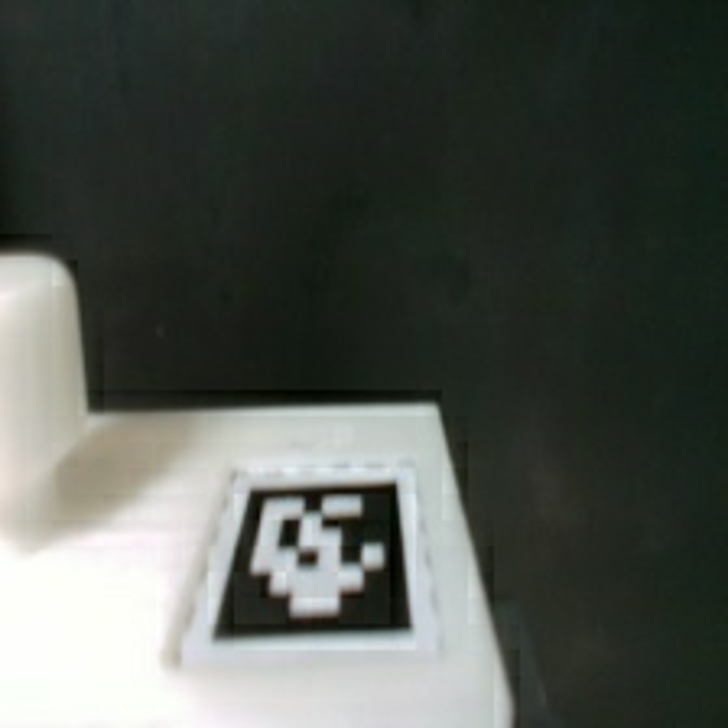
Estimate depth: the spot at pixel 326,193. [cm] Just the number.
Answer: 12
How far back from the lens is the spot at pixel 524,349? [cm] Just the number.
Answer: 13
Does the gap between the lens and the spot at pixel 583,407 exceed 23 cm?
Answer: No.
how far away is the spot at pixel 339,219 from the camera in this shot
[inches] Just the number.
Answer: 5
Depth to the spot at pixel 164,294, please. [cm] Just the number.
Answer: 13
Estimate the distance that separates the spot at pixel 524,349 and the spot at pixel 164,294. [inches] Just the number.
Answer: 4
